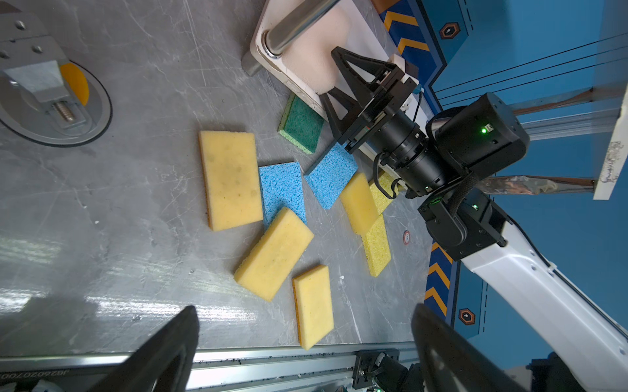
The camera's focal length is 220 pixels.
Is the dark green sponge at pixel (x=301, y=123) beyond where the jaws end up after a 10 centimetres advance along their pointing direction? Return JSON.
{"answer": true}
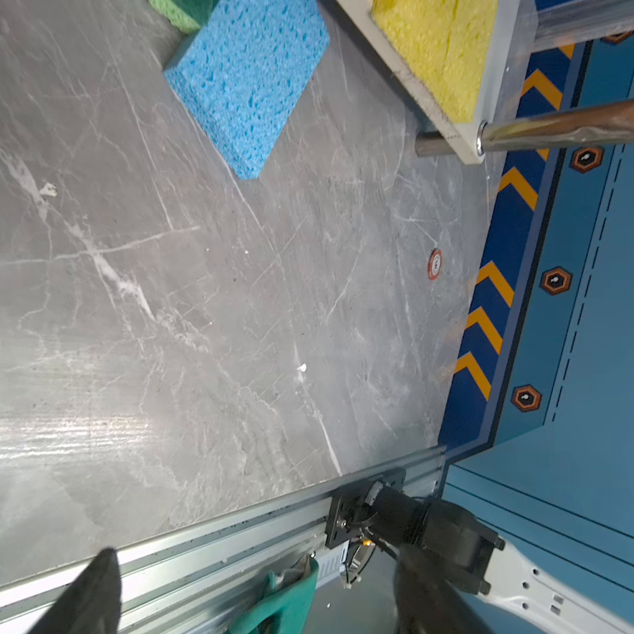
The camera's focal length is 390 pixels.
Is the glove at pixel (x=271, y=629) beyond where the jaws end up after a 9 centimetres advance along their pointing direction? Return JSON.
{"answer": true}
